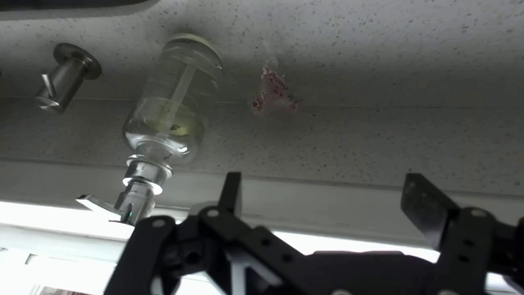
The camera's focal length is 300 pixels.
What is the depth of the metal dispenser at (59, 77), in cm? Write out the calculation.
True span ≈ 7.8 cm
Edges: (36, 101), (86, 51)
Span in pixels = sqrt((86 - 36)^2 + (101 - 51)^2) = 71 px
Depth = focal length * true span / span in pixels = 300 * 7.8 / 71 = 33.0 cm
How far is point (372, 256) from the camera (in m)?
0.093
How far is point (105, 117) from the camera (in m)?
0.411
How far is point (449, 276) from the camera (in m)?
0.074
